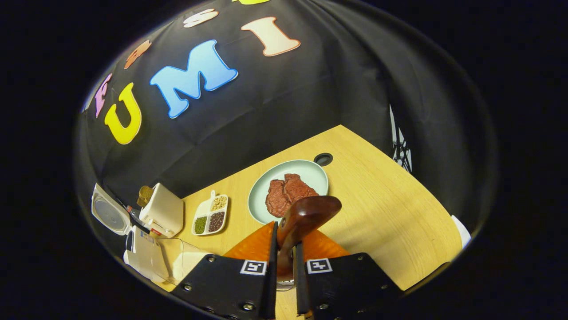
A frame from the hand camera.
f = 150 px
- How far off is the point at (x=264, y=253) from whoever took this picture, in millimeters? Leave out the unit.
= 82
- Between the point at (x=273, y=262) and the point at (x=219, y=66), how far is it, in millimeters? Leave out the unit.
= 617
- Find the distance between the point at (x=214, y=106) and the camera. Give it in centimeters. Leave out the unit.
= 45.5
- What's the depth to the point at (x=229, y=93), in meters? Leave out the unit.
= 0.441
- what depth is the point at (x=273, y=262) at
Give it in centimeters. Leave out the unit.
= 7.1
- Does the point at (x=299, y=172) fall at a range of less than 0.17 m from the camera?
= No
